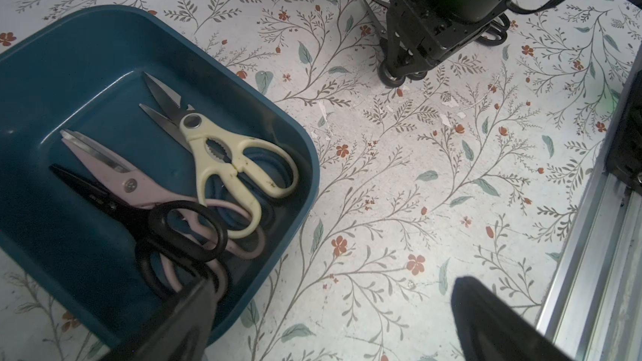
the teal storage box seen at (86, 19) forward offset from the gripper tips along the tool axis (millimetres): 168
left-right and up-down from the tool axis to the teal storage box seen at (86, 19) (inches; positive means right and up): -8, 3
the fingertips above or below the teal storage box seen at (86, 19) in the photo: below
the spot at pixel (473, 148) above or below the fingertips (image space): above
